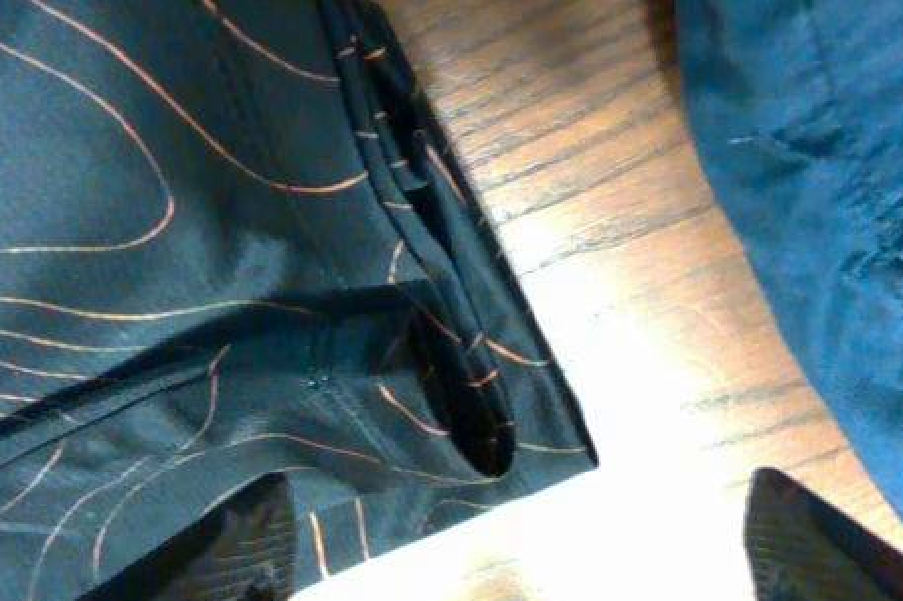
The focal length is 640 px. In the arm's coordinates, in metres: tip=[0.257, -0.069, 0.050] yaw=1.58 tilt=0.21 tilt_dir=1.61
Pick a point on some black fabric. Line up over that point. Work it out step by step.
Black fabric: pixel (208, 307)
Going straight down, the gripper lands at: (461, 329)
Error right in the image ≈ -0.056 m
Error up in the image ≈ 0.009 m
Image right, in the arm's axes = (cos(yaw), sin(yaw)) = (cos(1.58), sin(1.58)) = (-0.009, 1.000)
Image up, in the arm's axes = (-sin(yaw), cos(yaw)) = (-1.000, -0.009)
Move = error right * image right + error up * image up = -0.056 * (-0.009, 1.000) + 0.009 * (-1.000, -0.009) = (-0.008, -0.056) m
Target = tip + move = (0.257, -0.069) + (-0.008, -0.056) = (0.249, -0.125) m
Distance to move = sqrt((-0.008)^2 + (-0.056)^2) = 0.057 m
Lined up before the move (within 0.02 m)? 0.057 >= 0.02, so no
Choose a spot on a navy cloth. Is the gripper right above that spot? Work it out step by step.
Navy cloth: pixel (848, 30)
Going straight down, the gripper lands at: (461, 329)
Error right in the image ≈ 0.058 m
Error up in the image ≈ 0.066 m
Image right, in the arm's axes = (cos(yaw), sin(yaw)) = (cos(1.58), sin(1.58)) = (-0.009, 1.000)
Image up, in the arm's axes = (-sin(yaw), cos(yaw)) = (-1.000, -0.009)
Move = error right * image right + error up * image up = 0.058 * (-0.009, 1.000) + 0.066 * (-1.000, -0.009) = (-0.067, 0.057) m
Target = tip + move = (0.257, -0.069) + (-0.067, 0.057) = (0.190, -0.012) m
Distance to move = sqrt((-0.067)^2 + 0.057^2) = 0.088 m
Lined up (within 0.02 m)? 0.088 >= 0.02, so no
